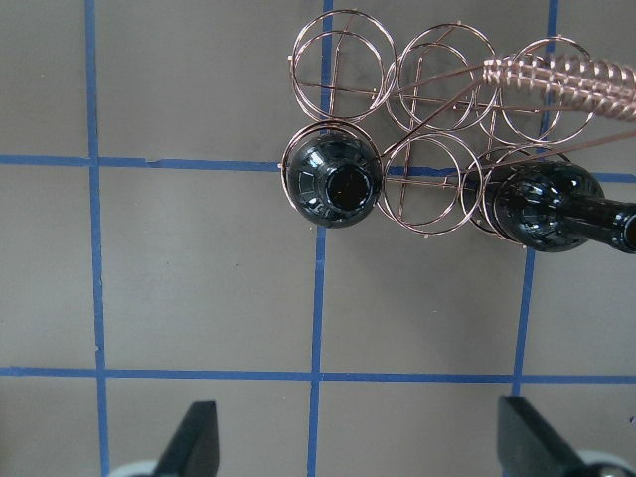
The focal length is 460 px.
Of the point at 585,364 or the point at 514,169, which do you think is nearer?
the point at 514,169

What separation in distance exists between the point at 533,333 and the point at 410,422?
178 millimetres

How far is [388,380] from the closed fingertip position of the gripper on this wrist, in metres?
0.399

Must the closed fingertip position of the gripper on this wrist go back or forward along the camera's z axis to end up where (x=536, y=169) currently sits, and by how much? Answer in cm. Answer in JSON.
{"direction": "forward", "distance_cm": 19.9}

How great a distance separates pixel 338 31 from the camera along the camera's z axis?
46.3 cm

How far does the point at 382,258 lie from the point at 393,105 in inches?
6.58

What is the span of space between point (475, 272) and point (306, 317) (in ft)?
0.652

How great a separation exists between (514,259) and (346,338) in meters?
0.211

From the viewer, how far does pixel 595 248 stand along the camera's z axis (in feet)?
1.718

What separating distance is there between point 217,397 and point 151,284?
5.99 inches

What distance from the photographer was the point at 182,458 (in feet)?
0.364

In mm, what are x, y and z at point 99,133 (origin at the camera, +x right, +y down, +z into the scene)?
(-236, -107, 483)

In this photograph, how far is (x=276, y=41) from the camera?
476 mm

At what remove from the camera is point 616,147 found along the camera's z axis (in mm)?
507

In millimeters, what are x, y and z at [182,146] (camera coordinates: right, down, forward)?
(-151, -94, 488)

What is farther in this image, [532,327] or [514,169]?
[532,327]

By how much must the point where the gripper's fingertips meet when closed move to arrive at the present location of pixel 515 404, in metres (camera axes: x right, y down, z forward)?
(0.046, -0.010, -0.023)

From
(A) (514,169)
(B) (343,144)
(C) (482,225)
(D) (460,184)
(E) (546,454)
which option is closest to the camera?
(E) (546,454)

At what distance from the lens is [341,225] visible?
352mm

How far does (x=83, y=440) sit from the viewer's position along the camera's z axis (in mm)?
536

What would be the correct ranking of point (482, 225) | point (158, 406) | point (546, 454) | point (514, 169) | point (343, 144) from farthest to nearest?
point (158, 406) → point (482, 225) → point (514, 169) → point (343, 144) → point (546, 454)

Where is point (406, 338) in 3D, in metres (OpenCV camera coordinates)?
(0.096, 0.119, 0.531)

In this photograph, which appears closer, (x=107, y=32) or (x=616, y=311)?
(x=107, y=32)

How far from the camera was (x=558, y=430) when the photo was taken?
0.557 m

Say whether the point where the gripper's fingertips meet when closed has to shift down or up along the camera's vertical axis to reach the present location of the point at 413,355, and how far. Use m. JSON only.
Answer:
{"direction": "down", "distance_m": 0.080}

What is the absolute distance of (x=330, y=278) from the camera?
517 millimetres

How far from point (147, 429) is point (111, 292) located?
0.554 ft
